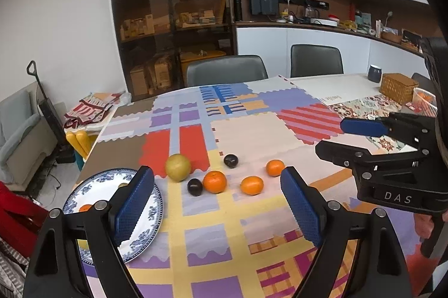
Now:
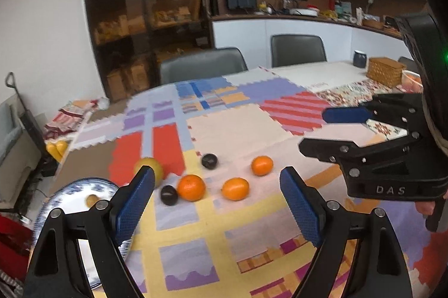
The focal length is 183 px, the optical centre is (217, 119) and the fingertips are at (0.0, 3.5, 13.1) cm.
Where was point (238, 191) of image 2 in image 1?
[254, 187]
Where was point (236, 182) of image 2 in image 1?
[253, 179]
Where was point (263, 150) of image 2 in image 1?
[278, 154]
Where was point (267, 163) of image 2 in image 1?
[280, 166]
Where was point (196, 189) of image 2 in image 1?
[219, 183]
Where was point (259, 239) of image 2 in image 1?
[268, 227]
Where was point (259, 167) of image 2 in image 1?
[273, 169]
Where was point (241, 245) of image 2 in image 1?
[253, 231]
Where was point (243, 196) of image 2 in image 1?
[258, 192]
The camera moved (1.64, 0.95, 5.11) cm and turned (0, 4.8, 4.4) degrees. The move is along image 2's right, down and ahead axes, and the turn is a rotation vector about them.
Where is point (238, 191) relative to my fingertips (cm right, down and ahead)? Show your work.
Match in image 1: (254, 187)
Lens distortion: small
Without the rotation = (254, 187) rotated by (0, -4.8, -4.4) degrees = (243, 184)
Parallax in y = 184 - 191 = -7 px, too small to triangulate
Depth by eye: about 22.6 cm
Right of the camera: about 2.8 cm
Down from the camera: about 9.4 cm
From the fingertips = (right, down, depth) - fingertips = (2.8, 9.4, 22.6) - (0.0, 3.5, 13.1) = (2.8, 5.9, 9.5) cm
Would the fingertips close on that exact spot? no
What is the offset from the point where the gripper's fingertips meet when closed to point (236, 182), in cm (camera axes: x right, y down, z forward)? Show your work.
Match in image 1: (253, 179)
Lens distortion: small
Without the rotation = (253, 179) rotated by (0, -4.8, -4.4) degrees = (242, 176)
Parallax in x = 242 - 236 = 6 px, too small to triangulate
Depth by eye: about 23.2 cm
Right of the camera: about 2.6 cm
Down from the camera: about 8.3 cm
From the fingertips = (right, down, depth) - fingertips = (2.6, 8.3, 23.2) - (0.0, 3.5, 13.1) = (2.6, 4.8, 10.1) cm
Would the fingertips close on that exact spot? no
